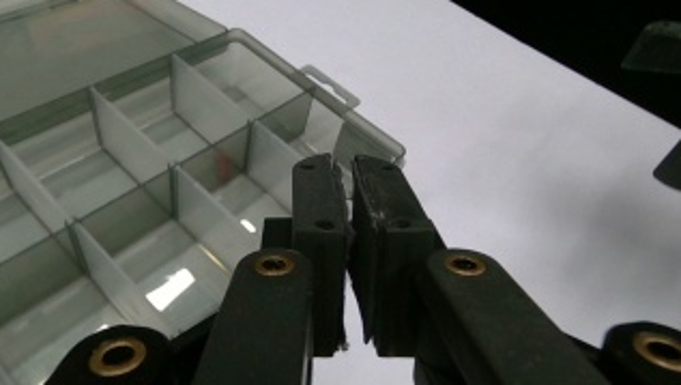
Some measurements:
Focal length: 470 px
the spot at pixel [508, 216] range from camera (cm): 29.5
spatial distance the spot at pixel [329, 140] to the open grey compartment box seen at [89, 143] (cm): 13.3
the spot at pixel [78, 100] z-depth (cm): 22.2
